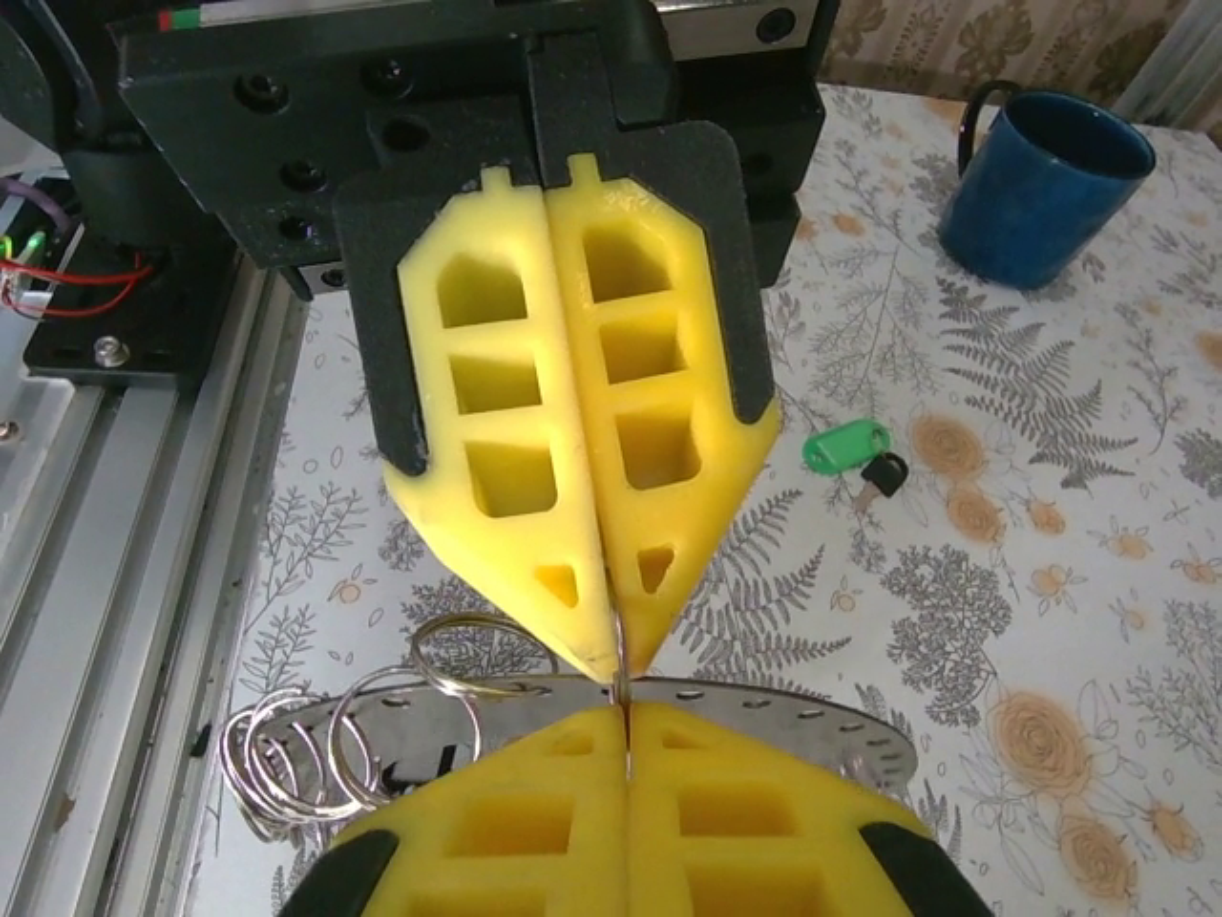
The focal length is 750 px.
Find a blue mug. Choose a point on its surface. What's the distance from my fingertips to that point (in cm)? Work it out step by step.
Where the fingertips would meet: at (626, 742), depth ≈ 9.3 cm
Blue mug: at (1058, 163), depth ≈ 39.7 cm
Ahead = object depth - fingertip depth = 39.7 - 9.3 = 30.4 cm
Right of the fingertips ≈ 23.7 cm
Down from the fingertips ≈ -19.4 cm
Distance = √(ahead² + right² + down²) = √(30.4² + 23.7² + (-19.4)²) = 43.2 cm
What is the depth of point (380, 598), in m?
0.286
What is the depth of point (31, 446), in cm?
29.7
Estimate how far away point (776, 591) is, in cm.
31.7
